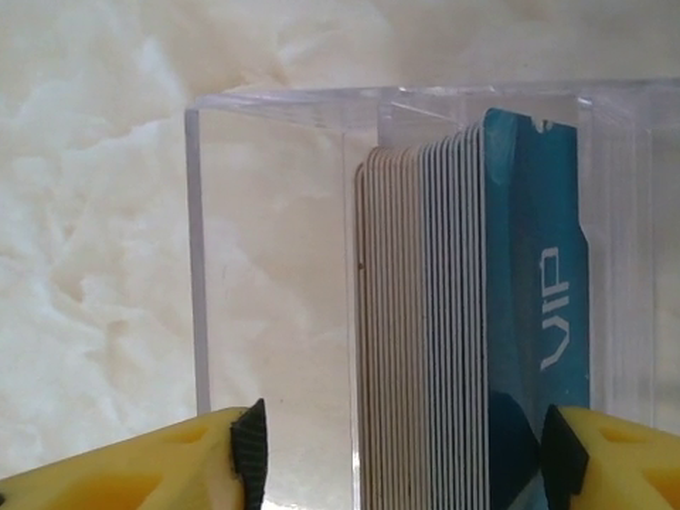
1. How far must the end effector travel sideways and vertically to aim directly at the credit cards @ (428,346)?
right 0.004 m, up 0.019 m
